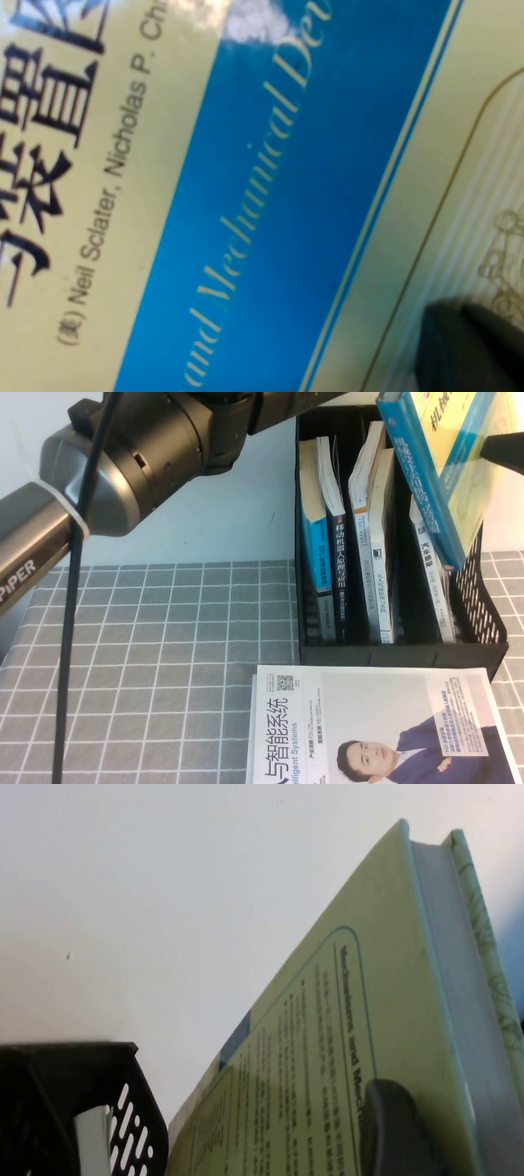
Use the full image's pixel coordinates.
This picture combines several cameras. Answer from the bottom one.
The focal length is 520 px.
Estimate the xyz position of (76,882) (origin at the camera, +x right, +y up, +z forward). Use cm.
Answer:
(-12.0, 6.4, 34.2)

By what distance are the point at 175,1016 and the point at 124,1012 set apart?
0.162 ft

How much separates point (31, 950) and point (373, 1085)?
30.8 cm

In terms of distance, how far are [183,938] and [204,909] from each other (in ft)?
0.094

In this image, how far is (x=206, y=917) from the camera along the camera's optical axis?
0.416m

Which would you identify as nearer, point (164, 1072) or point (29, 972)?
point (29, 972)

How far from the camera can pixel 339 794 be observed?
16.40 inches

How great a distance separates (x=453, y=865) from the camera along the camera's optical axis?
0.445 ft

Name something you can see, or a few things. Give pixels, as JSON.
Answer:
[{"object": "book stand", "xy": [62, 1115]}]

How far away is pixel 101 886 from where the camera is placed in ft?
1.157

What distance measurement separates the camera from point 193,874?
0.387m

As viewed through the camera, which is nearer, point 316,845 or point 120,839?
point 120,839

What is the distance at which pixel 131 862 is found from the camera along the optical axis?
35.4 cm

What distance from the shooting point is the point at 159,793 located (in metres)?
0.338

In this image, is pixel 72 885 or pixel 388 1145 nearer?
pixel 388 1145

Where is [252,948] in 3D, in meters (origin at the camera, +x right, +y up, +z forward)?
(-0.008, 0.028, 0.464)

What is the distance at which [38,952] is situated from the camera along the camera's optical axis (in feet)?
1.167

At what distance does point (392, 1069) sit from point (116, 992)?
0.325m
